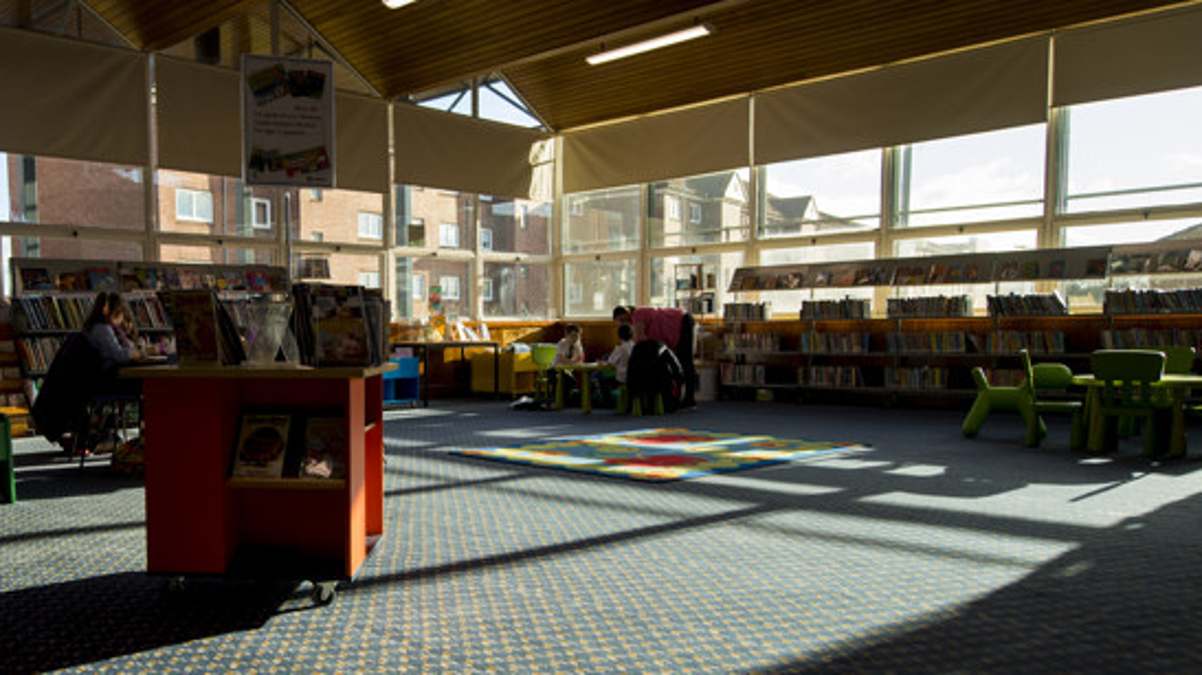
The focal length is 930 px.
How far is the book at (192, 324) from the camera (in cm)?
339.1
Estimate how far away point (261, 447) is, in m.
3.469
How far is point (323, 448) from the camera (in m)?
3.461
